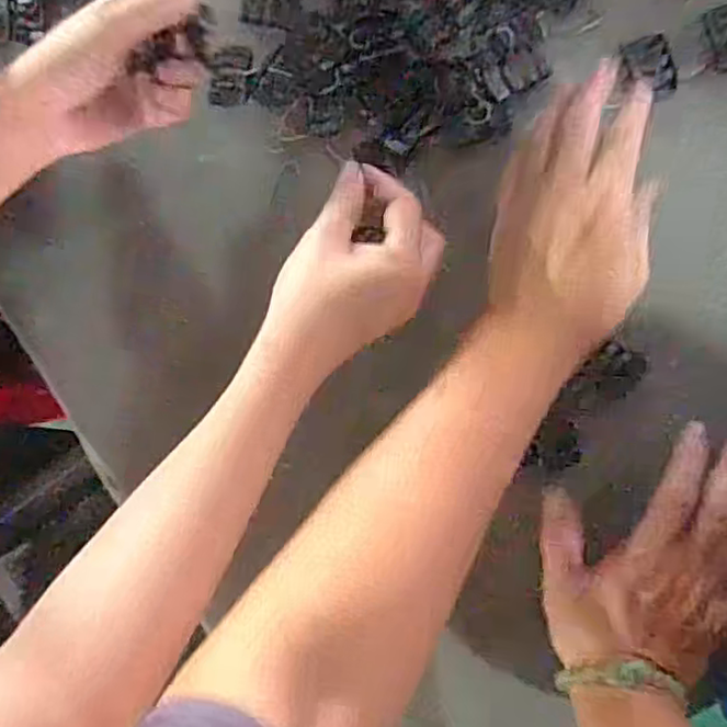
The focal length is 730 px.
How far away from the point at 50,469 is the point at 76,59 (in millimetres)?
408

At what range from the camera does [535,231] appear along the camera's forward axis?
38.9 centimetres

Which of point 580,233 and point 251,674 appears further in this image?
point 580,233

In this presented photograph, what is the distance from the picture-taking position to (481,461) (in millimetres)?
346

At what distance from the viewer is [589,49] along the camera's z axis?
1.485 feet

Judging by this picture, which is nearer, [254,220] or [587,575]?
[587,575]

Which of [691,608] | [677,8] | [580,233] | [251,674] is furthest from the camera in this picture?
[677,8]

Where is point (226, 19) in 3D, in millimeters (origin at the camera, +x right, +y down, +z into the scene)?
(-92, -227, 472)

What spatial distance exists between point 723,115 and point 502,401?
237 mm

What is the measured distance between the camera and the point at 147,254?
472mm

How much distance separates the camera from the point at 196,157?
1.528 ft

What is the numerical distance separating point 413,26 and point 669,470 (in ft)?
0.992

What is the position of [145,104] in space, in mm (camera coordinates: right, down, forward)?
(-129, -152, 417)

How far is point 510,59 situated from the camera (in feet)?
1.493

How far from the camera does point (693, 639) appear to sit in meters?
0.412

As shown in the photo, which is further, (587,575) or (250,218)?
(250,218)

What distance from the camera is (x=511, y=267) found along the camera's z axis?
39.3cm

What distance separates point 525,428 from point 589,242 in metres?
0.097

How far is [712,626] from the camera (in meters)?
0.416

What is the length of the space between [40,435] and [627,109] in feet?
1.789

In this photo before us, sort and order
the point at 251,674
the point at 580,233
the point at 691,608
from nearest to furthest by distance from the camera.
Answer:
the point at 251,674 < the point at 580,233 < the point at 691,608

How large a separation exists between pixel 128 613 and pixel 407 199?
244 millimetres

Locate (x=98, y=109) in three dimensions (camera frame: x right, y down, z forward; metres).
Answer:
(-0.153, -0.146, 0.404)
